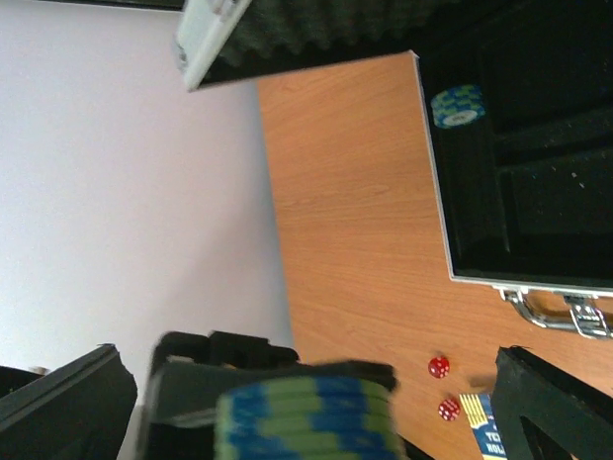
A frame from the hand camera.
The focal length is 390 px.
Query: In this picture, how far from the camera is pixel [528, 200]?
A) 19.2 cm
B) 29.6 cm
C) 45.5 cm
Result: B) 29.6 cm
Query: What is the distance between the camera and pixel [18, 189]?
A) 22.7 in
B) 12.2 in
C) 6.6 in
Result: A) 22.7 in
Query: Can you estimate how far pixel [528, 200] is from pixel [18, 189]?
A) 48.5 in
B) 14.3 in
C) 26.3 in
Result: C) 26.3 in
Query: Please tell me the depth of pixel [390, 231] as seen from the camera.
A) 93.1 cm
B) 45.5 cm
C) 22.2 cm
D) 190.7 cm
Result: B) 45.5 cm
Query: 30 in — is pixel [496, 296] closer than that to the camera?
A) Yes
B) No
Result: A) Yes
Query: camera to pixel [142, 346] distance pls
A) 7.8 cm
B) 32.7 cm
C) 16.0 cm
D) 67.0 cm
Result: D) 67.0 cm
